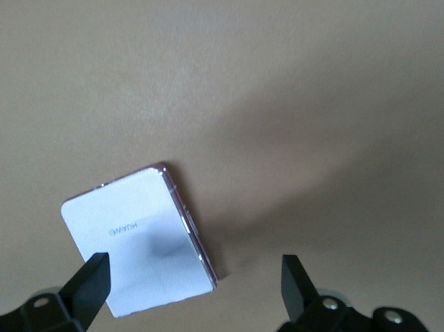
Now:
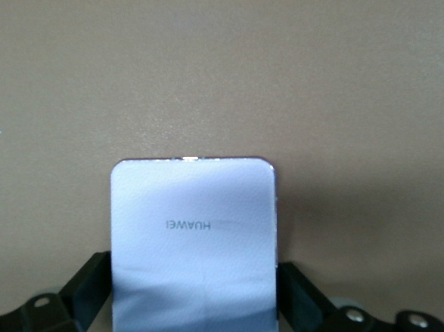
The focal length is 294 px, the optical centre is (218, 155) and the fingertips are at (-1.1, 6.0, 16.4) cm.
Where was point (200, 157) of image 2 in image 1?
[112, 181]
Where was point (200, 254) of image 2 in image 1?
[139, 244]
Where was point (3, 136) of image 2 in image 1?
out of view
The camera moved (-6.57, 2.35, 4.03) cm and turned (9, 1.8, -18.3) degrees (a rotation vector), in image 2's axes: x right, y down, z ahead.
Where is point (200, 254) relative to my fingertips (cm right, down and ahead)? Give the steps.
Match in image 1: (139, 244)
Lens distortion: small
Without the rotation = (139, 244) rotated by (-9, -1.8, 18.3) degrees = (91, 264)
Disparity in x = 91 − 200 = -109 px
Pixels from centre = 91 − 218 = -127 px
Depth = (focal length × move right − pixels from centre × move ahead) ÷ disparity = (294 × (-6.57) − (-127) × 4.03) ÷ (-109) = (-1931.58 − (-511.81)) ÷ (-109) = -1419.77 ÷ (-109) = 13.0 cm
Right of the camera = (x − centre x) × depth ÷ focal length = (200 − 218) × 13.0 ÷ 294 = -0.8 cm
Down from the camera = (y − centre y) × depth ÷ focal length = (254 − 155) × 13.0 ÷ 294 = 4.4 cm
From the fingertips = (right, down, depth) − fingertips = (-0.8, 4.4, 13.0) − (-1.1, 6.0, 16.4) = (0.3, -1.6, -3.4) cm
Between the fingers? no
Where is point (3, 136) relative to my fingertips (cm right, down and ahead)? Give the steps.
Match in image 1: out of view, so can't triangulate
Depth by eye ≈ 15.9 cm
Right of the camera ≈ -11.8 cm
Down from the camera ≈ -1.0 cm
From the fingertips = (right, down, depth) − fingertips = (-11.8, -1.0, 15.9) − (-1.1, 6.0, 16.4) = (-10.7, -7.0, -0.5) cm
Between the fingers? no
